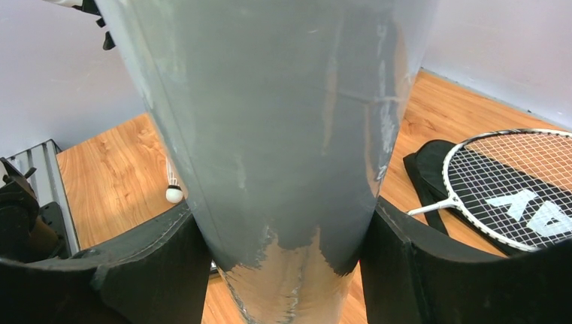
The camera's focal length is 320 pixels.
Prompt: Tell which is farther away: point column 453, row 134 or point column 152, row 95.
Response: point column 453, row 134

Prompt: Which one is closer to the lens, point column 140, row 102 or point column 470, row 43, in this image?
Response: point column 470, row 43

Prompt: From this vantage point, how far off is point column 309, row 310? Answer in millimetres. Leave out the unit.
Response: 125

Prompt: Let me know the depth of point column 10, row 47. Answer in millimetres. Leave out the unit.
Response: 561

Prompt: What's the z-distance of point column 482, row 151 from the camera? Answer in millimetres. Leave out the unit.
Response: 485

